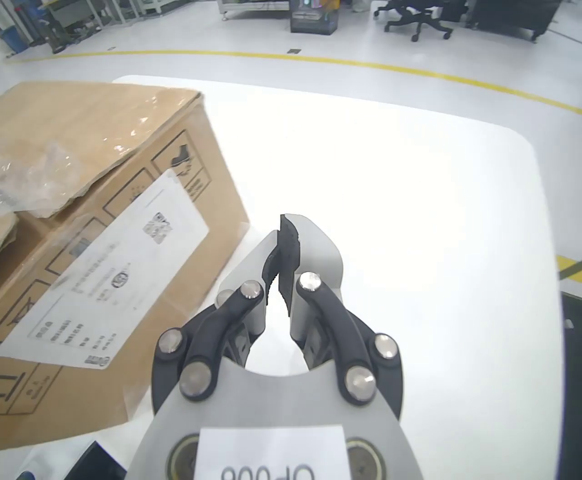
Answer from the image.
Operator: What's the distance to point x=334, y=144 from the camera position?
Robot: Around 34.6 centimeters.
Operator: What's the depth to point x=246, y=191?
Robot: Around 31.6 centimeters.
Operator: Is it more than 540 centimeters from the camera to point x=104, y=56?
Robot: No.
